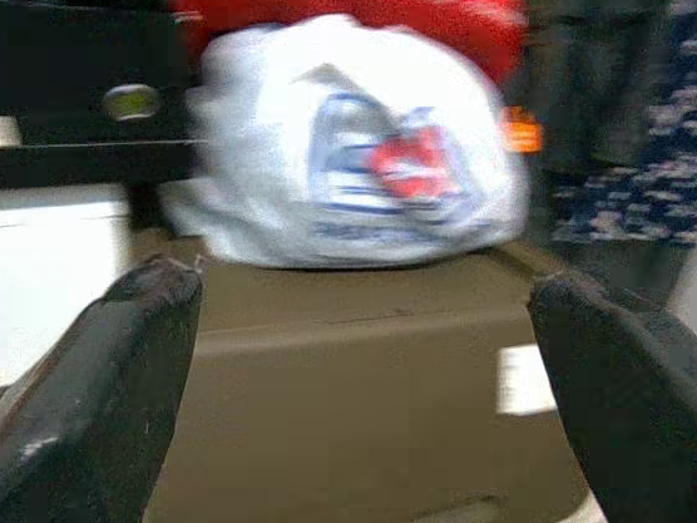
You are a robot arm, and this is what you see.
- pixel column 468, row 385 distance from viewpoint: 38 cm.
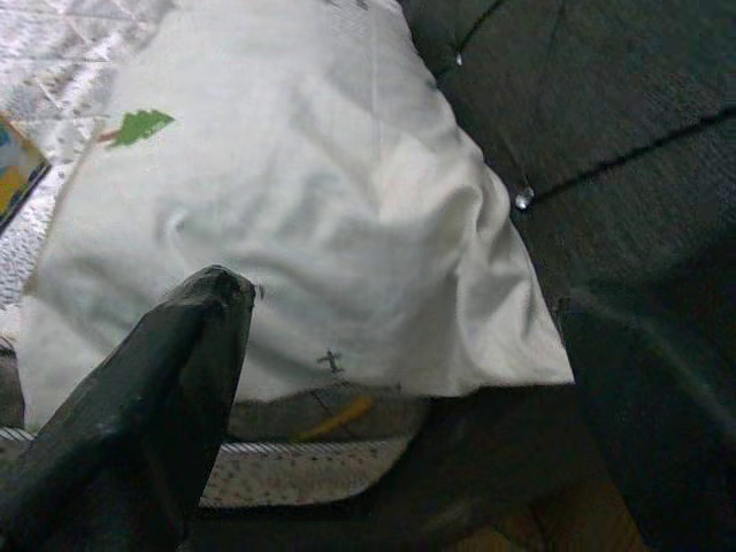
- pixel column 335, row 145 distance from viewpoint: 31 cm.
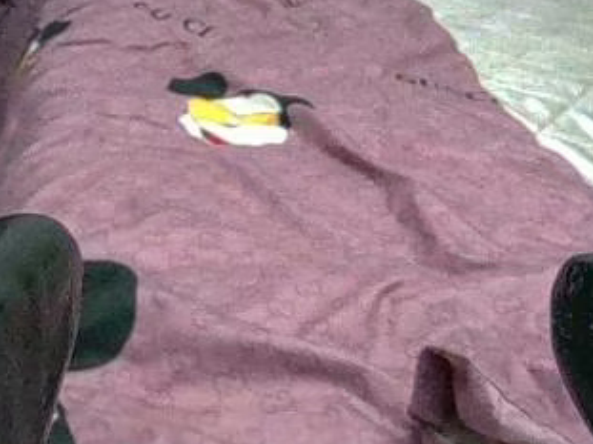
- pixel column 580, row 296 distance from viewpoint: 10 cm.
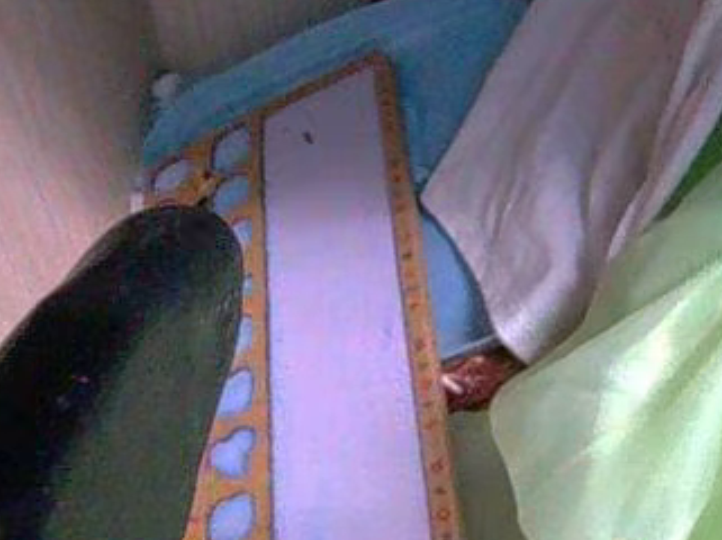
- pixel column 446, row 532 distance from viewpoint: 40 cm.
